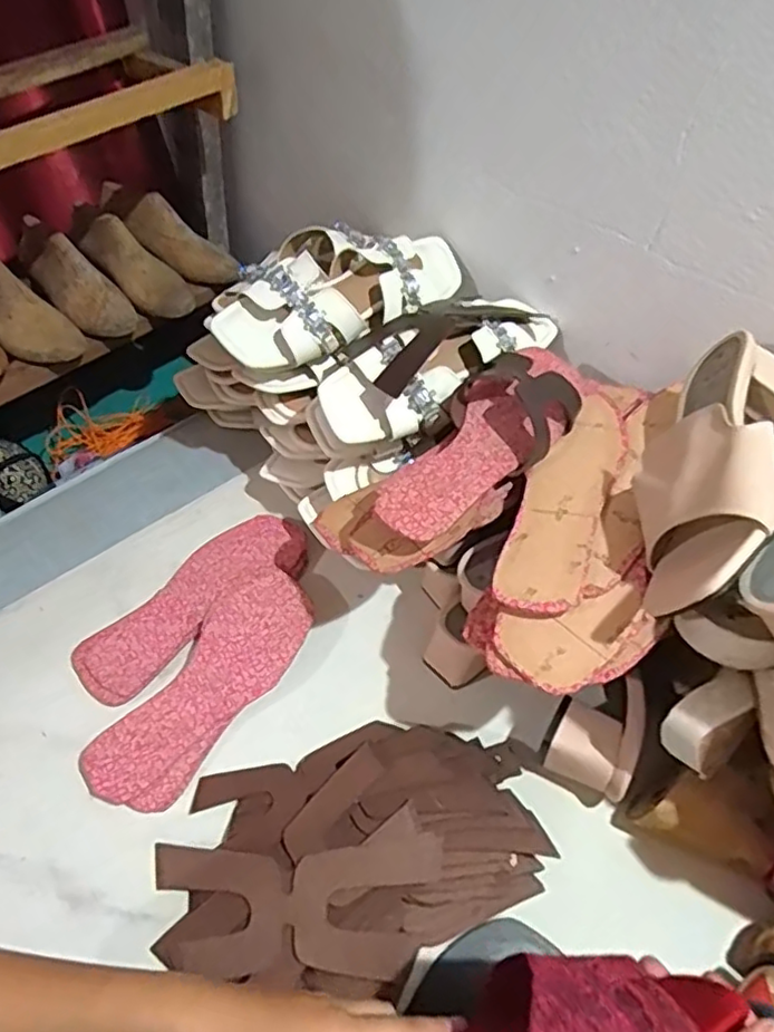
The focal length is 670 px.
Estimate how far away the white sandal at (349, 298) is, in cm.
64.5
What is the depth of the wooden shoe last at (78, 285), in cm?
84.9
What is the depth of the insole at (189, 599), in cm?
64.8
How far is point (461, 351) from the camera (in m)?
0.585
